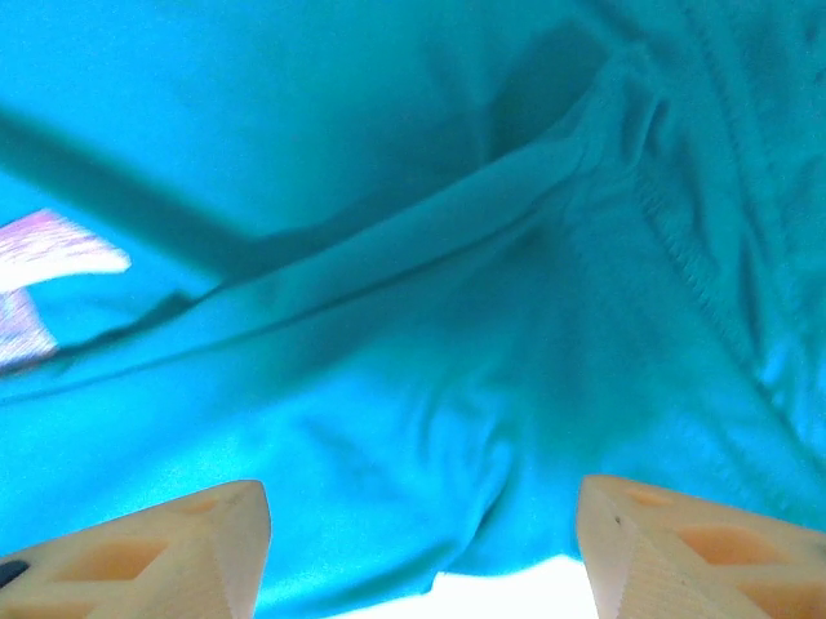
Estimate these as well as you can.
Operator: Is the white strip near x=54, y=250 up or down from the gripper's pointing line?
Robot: up
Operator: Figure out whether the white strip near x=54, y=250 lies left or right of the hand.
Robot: left
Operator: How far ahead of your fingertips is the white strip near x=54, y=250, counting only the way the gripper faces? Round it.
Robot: 7cm
